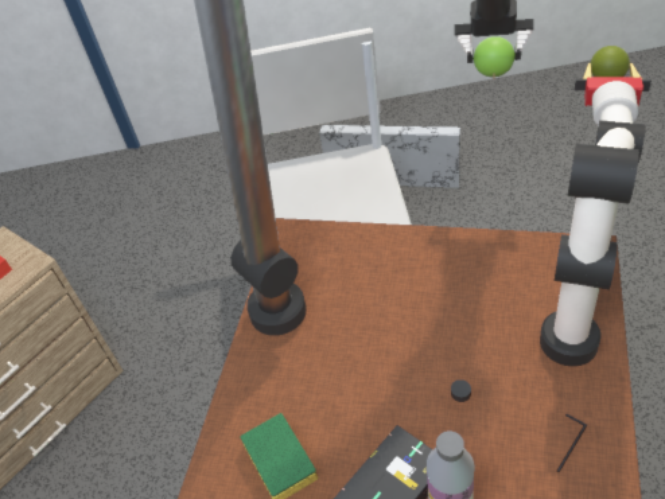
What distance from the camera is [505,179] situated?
2.644 metres

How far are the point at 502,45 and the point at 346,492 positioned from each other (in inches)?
29.46

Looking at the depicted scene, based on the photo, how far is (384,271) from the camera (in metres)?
1.186

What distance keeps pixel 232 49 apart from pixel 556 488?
673 millimetres

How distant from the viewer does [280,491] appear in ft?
3.016

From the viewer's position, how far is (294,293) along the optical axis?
113.2cm

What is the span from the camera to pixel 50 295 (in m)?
1.892

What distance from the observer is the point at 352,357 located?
107.8 cm

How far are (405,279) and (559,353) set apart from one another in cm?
27.6

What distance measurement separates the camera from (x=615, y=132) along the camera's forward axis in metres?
1.036

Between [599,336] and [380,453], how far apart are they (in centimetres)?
35.8

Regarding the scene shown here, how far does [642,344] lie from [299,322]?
4.539ft

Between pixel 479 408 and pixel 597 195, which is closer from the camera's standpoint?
pixel 597 195

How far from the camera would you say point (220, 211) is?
8.933 feet

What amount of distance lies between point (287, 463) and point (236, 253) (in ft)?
1.023

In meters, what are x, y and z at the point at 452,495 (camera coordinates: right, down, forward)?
(0.138, 0.282, 0.815)

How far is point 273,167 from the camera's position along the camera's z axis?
2145 mm

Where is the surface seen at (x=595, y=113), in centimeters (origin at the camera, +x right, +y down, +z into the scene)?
(43.7, -22.6, 118.0)

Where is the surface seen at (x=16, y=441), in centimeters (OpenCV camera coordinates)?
(-90.8, 55.3, 201.5)
